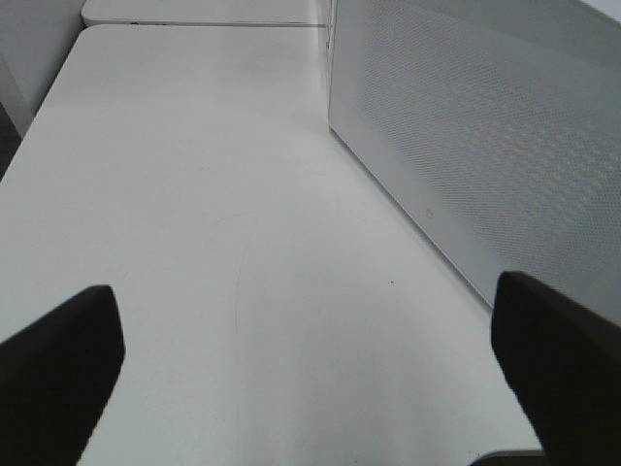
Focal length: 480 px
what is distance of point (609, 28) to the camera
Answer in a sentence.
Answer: Point (609, 28) has a depth from the camera of 23.4 cm.
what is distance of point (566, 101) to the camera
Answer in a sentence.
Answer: Point (566, 101) has a depth from the camera of 27.3 cm.
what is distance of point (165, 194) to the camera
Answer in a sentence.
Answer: Point (165, 194) has a depth from the camera of 48.8 cm.
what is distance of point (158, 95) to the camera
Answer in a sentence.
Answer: Point (158, 95) has a depth from the camera of 59.3 cm.
